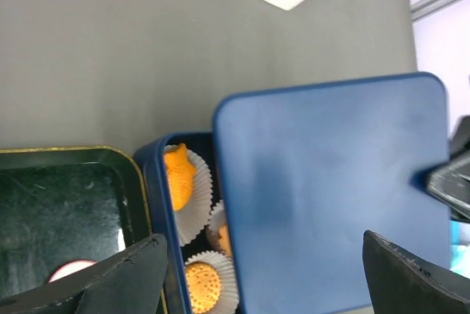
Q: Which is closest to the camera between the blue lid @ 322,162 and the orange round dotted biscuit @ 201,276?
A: The blue lid is closer.
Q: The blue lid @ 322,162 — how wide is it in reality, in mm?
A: The blue lid @ 322,162: about 153 millimetres.
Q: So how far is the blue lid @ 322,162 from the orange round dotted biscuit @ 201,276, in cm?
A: ~16.7 centimetres
